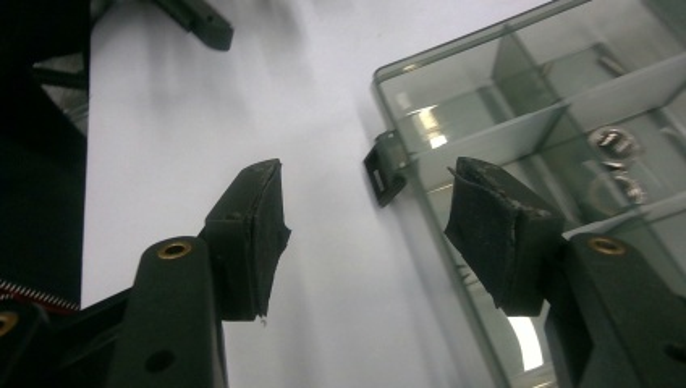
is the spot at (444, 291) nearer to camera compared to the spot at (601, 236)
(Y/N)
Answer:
N
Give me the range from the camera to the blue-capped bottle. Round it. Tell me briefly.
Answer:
I can't spot any blue-capped bottle.
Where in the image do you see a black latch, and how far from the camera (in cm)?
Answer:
(384, 172), 17 centimetres
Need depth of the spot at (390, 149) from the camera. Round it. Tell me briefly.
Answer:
Looks like 15 centimetres.
